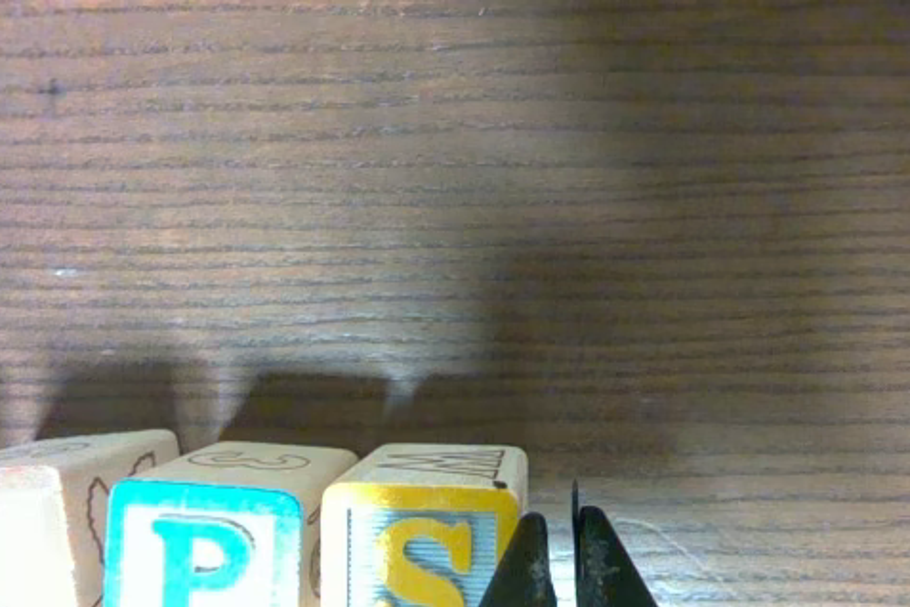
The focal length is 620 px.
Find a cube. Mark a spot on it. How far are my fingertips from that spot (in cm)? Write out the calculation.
Where the fingertips would meet: pixel (547, 568), depth ≈ 9.5 cm
Cube: pixel (214, 516), depth ≈ 9.2 cm
Ahead = object depth − fingertip depth = 9.2 − 9.5 = -0.3 cm
Right of the fingertips ≈ -5.0 cm
Down from the fingertips ≈ -0.9 cm
Straight-line distance = √(ahead² + right² + down²) = √((-0.3)² + (-5.0)² + (-0.9)²) = 5.1 cm
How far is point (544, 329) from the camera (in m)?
0.121
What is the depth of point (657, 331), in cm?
12.0
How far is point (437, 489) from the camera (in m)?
0.092
